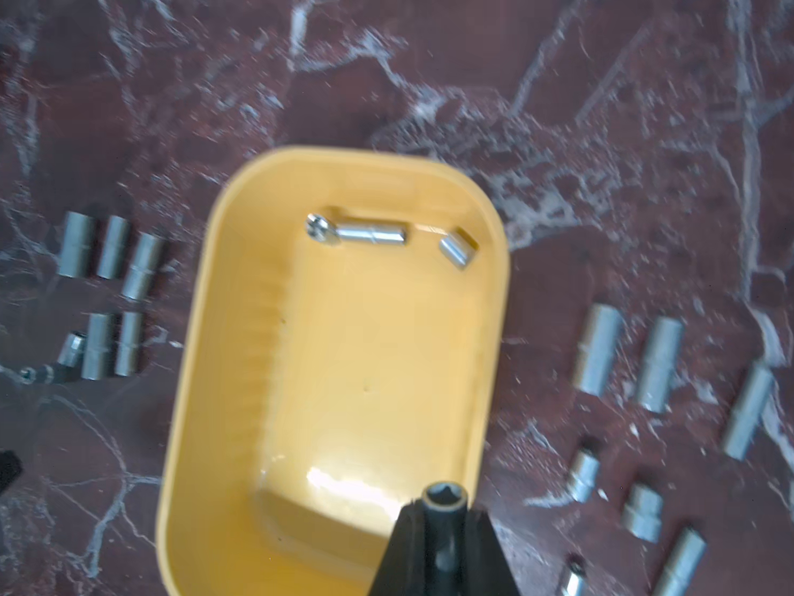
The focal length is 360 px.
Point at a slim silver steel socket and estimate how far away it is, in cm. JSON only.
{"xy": [79, 231], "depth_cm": 28.5}
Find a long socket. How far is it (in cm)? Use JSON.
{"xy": [664, 340], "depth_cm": 19.9}
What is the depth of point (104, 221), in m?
0.30
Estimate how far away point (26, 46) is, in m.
0.32
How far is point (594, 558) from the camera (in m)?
0.21
